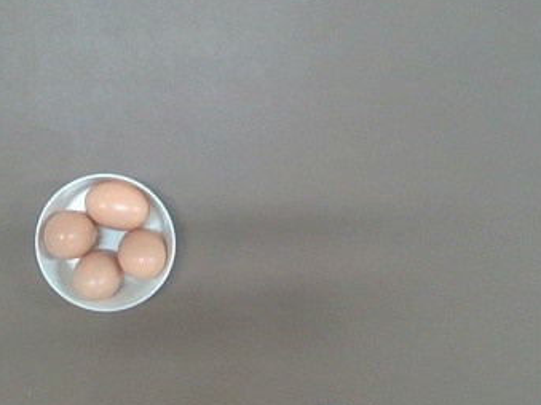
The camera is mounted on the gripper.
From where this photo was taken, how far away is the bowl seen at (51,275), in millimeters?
Close to 519 mm.
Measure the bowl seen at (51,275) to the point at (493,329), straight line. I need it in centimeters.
Close to 42.1 cm.
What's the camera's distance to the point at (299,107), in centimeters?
57.1 cm, roughly.
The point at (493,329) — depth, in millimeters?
I'd say 629 mm.
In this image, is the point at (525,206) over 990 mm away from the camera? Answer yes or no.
no
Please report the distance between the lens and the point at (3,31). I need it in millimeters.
519 mm, roughly.
